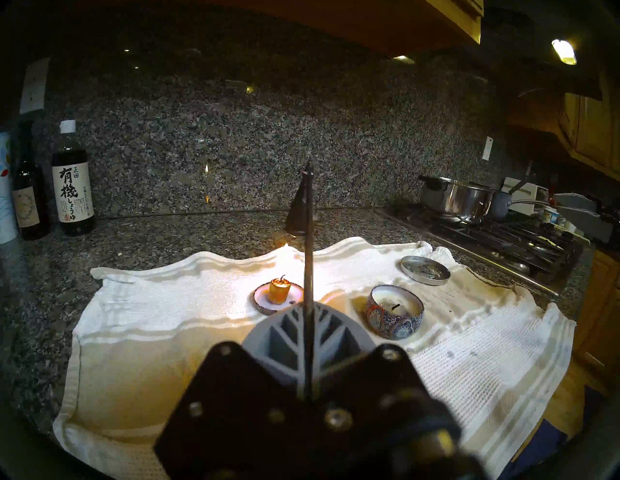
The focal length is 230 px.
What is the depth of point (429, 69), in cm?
68.7
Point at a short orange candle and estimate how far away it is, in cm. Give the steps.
Position in the image: (281, 285)
Edge pixels: (274, 303), (283, 275)
Apparent span = sqrt((283 - 274)**2 + (303 - 275)**2) = 29 px
Real span ~ 3.3 cm
Depth = focal length * real span / apparent span = 230 * 3.3 / 29 = 26.2 cm
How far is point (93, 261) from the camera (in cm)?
29.8
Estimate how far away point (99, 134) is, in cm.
37.9
